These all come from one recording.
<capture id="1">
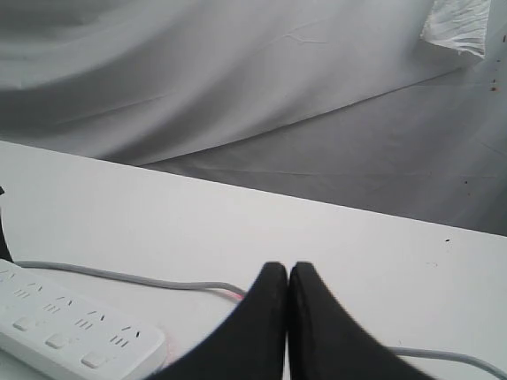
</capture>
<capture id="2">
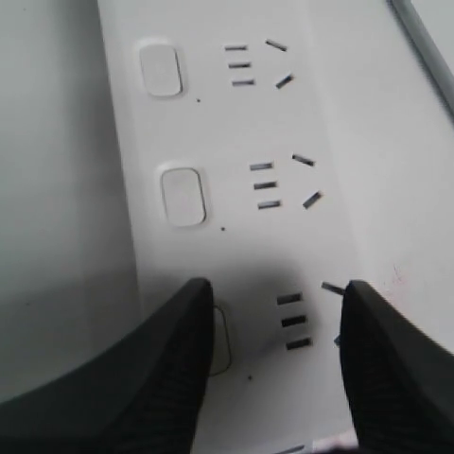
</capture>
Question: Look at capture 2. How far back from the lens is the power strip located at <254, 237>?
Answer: Seen from the camera, the power strip located at <254, 237> lies at a depth of 140 mm.

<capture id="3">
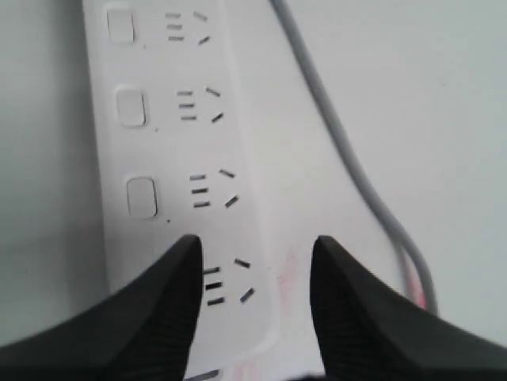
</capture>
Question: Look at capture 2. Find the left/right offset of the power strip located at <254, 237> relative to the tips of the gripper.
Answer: The horizontal offset in the image from the tool tip to the power strip located at <254, 237> is 6 mm to the left.

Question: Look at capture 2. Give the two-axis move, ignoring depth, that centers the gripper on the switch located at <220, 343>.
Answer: The sideways and vertical offset from the gripper's axis to the switch located at <220, 343> is 16 mm to the left and 7 mm down.

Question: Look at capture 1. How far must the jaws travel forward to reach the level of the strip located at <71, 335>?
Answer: The along-axis distance from the fingertips to the strip located at <71, 335> works out to 208 mm.

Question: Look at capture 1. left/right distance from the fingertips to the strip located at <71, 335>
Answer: Taken left-right from the claw, the strip located at <71, 335> is located 178 mm to the left.

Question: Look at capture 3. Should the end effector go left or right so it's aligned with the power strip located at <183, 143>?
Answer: Compared with the jaws, the power strip located at <183, 143> is off to the left.

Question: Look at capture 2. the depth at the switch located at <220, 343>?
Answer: From where the picture was taken, the switch located at <220, 343> is about 130 mm away.

